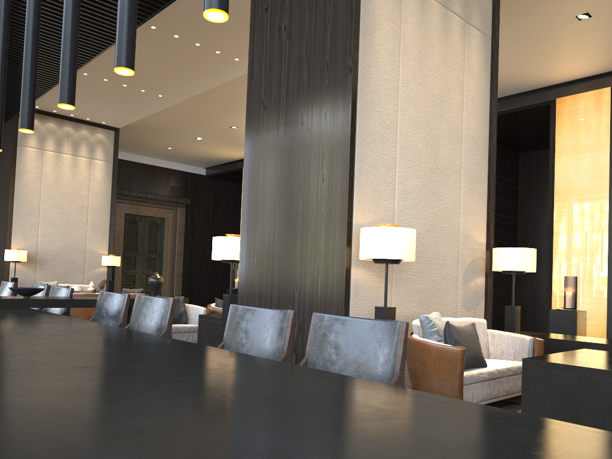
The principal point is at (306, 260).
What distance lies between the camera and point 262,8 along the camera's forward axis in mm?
4587

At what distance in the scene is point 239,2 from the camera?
6.22m

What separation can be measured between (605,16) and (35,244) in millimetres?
10361

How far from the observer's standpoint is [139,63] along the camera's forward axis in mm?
8101

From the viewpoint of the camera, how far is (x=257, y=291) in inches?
174

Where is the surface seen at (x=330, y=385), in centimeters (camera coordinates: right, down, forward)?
(6, 30, 127)

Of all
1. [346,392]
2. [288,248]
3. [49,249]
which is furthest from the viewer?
[49,249]

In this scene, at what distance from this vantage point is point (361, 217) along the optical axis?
386 cm

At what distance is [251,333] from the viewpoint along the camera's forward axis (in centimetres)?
242

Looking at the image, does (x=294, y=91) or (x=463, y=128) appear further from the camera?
(x=463, y=128)

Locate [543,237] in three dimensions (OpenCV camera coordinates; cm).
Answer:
(531, -52, 1184)

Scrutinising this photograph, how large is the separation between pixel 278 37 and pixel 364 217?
1747mm

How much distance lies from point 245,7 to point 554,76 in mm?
5210

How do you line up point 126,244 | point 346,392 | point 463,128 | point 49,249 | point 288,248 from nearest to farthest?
point 346,392 → point 288,248 → point 463,128 → point 49,249 → point 126,244

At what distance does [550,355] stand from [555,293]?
5794 mm

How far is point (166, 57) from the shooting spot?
784 cm

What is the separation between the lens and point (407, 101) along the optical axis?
167 inches

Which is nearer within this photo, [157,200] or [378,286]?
[378,286]

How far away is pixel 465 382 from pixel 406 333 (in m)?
2.10

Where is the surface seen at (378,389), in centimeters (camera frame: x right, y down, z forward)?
(17, 30, 125)

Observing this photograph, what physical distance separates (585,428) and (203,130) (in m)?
12.3

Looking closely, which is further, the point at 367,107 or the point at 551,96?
the point at 551,96

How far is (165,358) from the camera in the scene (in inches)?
62.5
